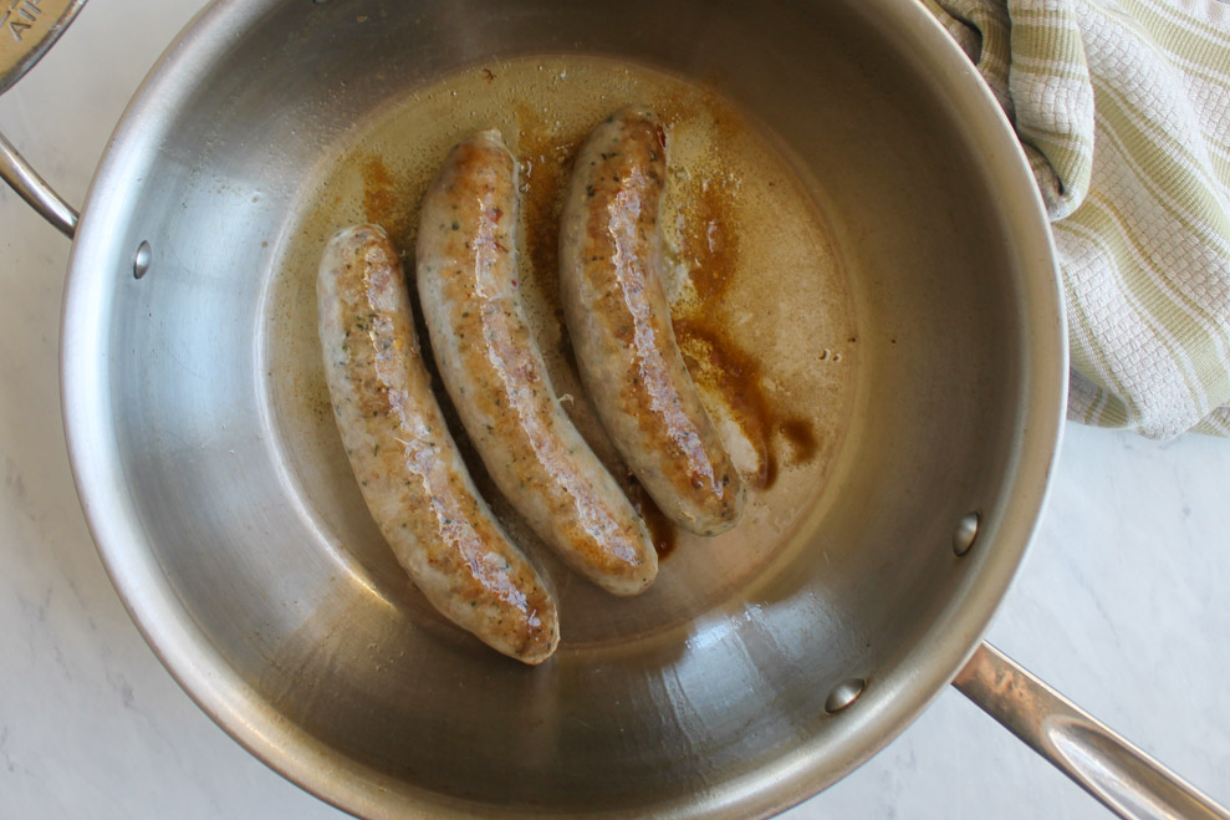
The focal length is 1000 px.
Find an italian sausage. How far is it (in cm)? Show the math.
Location: (516, 371)
Endpoints: (440, 169), (611, 591)
Apparent size = √((611 − 440)² + (591 − 169)²) = 455 px
Physical size ≈ 14.0 cm
Depth = focal length × physical size / apparent size = 1000 × 14.0 / 455 = 30.8 cm
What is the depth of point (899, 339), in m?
0.346
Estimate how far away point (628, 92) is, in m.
0.356
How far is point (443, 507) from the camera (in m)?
0.300
